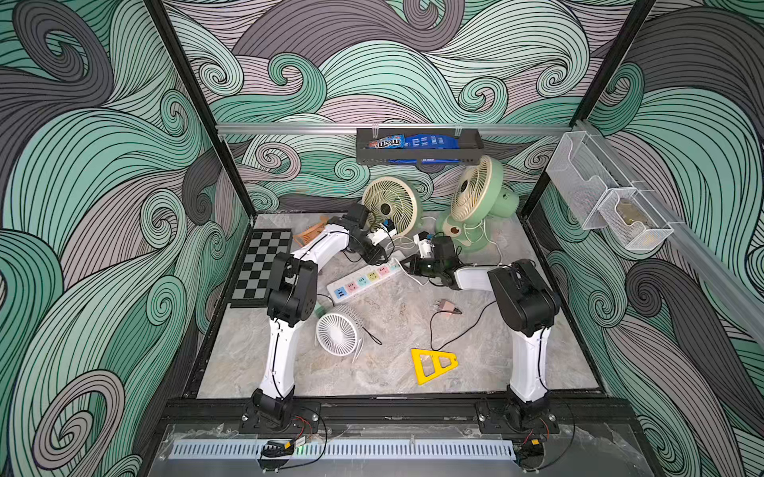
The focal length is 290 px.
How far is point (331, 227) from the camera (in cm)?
74.2
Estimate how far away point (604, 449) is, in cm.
70.2
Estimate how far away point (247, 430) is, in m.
0.725
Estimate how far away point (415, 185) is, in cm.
116.7
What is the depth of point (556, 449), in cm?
70.4
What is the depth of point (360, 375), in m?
0.818
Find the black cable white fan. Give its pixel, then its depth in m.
(339, 329), 0.796 m
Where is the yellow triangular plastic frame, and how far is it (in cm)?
(421, 378), 80.7 cm
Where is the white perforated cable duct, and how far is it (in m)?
(244, 449), 0.709 m
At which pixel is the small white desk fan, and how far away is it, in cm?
(338, 330), 79.8 cm
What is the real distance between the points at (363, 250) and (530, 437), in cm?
63.9
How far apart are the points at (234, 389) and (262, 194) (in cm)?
72.8
